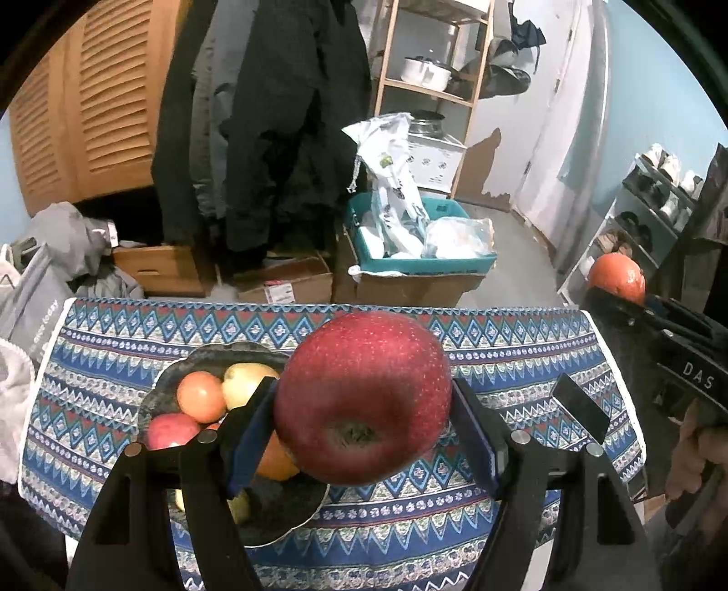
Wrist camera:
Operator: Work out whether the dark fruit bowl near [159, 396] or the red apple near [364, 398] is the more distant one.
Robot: dark fruit bowl
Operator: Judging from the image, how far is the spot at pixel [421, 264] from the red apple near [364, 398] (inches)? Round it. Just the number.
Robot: 21
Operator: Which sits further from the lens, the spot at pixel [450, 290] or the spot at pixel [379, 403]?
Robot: spot at pixel [450, 290]
